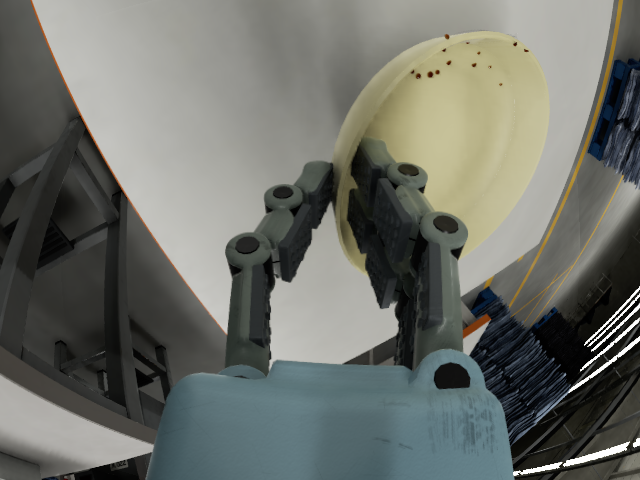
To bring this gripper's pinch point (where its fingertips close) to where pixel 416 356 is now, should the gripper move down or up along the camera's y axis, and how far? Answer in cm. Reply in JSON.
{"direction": "down", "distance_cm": 4.9}

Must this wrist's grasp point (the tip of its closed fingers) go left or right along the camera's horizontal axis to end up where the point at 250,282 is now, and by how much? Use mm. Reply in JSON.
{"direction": "left", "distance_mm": 30}

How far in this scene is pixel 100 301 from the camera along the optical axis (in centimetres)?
110.3

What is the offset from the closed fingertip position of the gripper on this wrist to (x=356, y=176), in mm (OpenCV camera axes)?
(5, -4, -9)

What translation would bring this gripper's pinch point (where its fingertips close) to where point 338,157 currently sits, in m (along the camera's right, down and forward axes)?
(-0.002, -0.011, -0.012)

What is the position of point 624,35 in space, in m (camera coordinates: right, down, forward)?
(2.359, -1.584, 1.413)

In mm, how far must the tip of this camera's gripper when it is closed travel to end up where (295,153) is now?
70

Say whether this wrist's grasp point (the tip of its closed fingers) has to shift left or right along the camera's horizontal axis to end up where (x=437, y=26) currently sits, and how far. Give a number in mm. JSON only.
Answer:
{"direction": "right", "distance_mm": 67}

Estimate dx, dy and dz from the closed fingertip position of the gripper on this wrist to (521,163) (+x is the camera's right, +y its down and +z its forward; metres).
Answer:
(0.125, -0.029, 0.045)

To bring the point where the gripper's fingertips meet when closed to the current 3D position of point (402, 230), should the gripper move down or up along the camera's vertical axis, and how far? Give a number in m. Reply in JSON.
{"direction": "down", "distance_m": 0.020}

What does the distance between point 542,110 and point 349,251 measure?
0.143 m

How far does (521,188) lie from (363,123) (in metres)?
0.146

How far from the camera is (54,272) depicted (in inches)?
36.38

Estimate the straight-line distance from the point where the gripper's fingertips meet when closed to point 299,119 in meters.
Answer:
0.068

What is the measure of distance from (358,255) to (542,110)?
14.1 cm

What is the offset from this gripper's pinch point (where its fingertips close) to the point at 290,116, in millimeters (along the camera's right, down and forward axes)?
(-27, -49, 38)

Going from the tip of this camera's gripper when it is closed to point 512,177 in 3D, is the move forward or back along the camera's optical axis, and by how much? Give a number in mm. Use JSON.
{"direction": "forward", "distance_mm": 53}

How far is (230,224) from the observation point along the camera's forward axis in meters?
0.214

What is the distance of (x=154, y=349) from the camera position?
4.684 ft

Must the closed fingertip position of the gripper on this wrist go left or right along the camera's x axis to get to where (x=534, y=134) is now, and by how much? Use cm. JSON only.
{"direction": "right", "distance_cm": 12.5}
